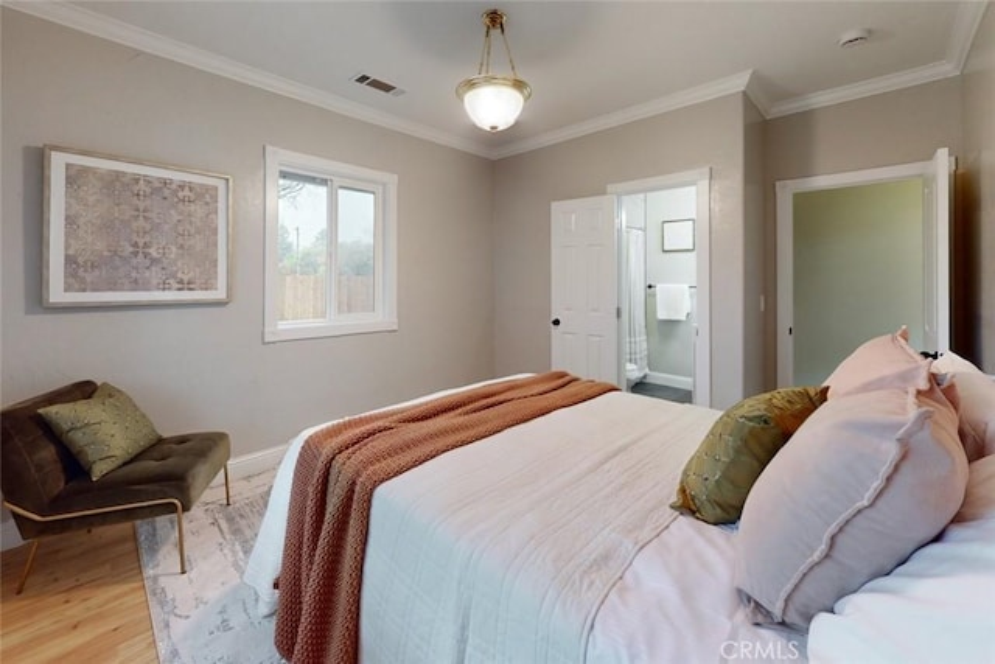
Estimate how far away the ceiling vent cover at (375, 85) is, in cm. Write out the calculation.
Edges: (356, 76), (401, 94)
Actual size ≈ 34.5 cm
Apparent size = sqrt((401 - 356)^2 + (94 - 76)^2) = 48 px
Focal length ≈ 450 px
Depth = focal length * actual size / apparent size = 450 * 34.5 / 48 = 323.4 cm
